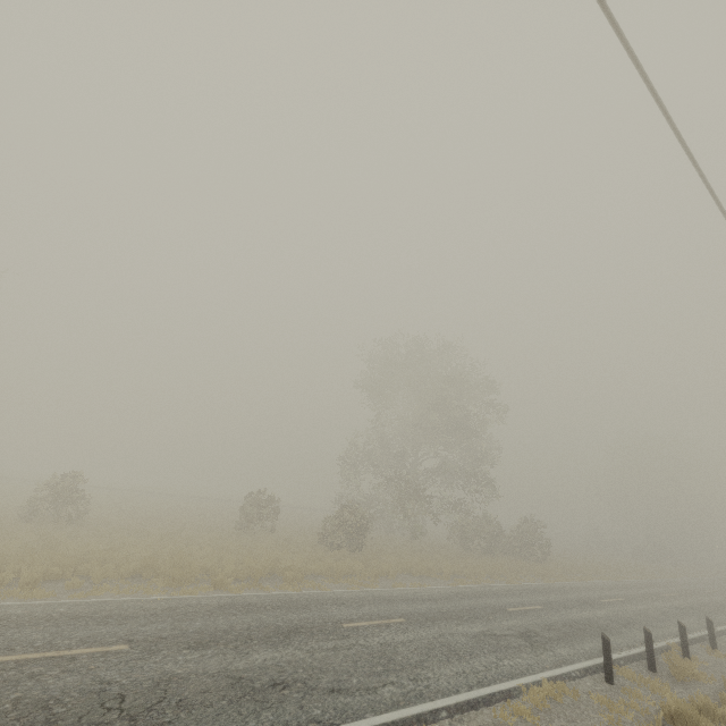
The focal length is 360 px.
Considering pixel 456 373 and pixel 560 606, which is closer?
pixel 560 606

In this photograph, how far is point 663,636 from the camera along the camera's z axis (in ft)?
43.4

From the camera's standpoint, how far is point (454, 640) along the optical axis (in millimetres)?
10000

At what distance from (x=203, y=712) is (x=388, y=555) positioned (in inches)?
689

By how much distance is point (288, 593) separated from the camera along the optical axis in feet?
41.3

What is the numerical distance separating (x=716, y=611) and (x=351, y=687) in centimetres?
2283

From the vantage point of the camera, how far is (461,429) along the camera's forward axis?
27406mm

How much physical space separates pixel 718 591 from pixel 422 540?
2105 centimetres

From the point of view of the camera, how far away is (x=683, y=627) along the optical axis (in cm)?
1187

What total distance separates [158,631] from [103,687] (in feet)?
7.87

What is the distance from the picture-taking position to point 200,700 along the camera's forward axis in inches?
235

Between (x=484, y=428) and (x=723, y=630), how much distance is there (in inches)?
645

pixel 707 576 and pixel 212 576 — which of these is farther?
pixel 707 576

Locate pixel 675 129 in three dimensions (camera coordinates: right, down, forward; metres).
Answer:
(5.71, -4.26, 6.64)

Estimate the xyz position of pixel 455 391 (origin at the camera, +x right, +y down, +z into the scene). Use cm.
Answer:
(775, 242, 3042)

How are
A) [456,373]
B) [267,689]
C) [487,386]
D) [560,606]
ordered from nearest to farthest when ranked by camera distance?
[267,689] → [560,606] → [487,386] → [456,373]

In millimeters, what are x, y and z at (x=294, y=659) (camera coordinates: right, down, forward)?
(-1457, 6298, 7707)

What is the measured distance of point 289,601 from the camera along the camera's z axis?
11.6 m

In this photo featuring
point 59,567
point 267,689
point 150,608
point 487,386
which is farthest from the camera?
point 487,386

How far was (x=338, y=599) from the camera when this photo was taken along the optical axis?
1246 centimetres

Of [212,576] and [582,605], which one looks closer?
[212,576]

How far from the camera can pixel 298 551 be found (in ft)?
64.7
